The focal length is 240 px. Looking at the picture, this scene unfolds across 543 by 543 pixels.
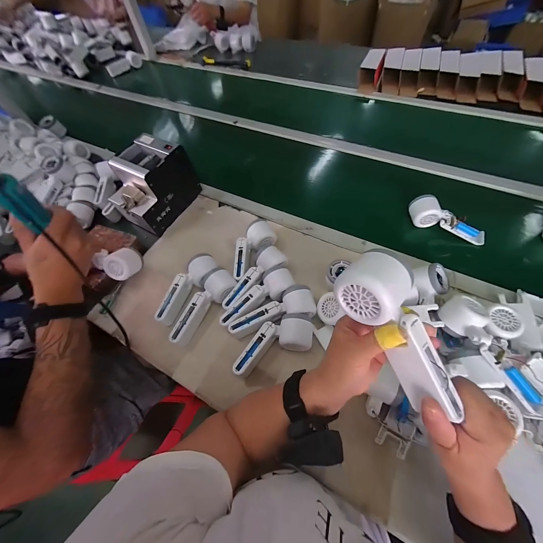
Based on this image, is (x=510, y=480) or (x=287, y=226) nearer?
(x=510, y=480)

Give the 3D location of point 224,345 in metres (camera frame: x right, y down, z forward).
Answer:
(-0.090, 0.142, 0.456)

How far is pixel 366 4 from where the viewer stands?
1651mm

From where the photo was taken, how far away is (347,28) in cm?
178.1

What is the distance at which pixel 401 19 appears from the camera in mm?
1549

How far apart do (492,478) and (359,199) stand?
677mm

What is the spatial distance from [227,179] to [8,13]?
5.456ft

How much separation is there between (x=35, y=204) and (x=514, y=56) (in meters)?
1.355

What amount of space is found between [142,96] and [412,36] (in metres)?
1.795

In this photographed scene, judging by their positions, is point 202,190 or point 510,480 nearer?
point 510,480

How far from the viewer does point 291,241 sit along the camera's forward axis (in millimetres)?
549

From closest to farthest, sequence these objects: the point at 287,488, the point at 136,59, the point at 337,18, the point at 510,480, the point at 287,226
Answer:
the point at 287,488
the point at 510,480
the point at 287,226
the point at 136,59
the point at 337,18

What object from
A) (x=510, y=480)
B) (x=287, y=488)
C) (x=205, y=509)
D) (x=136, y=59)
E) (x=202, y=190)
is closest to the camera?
(x=205, y=509)

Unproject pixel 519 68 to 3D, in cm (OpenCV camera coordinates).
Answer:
(77.6, -63.6, 72.2)

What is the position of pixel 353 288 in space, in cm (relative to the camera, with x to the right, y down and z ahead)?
(7.6, 1.6, 21.6)

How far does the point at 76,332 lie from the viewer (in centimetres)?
37.4

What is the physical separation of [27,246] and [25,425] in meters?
0.241

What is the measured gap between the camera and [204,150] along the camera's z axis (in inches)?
33.67

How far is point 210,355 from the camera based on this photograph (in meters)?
0.450

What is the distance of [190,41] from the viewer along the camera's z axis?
1.093m

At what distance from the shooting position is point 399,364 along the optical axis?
233 millimetres

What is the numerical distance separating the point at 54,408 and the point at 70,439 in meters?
0.051

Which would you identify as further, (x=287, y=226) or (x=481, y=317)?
(x=287, y=226)
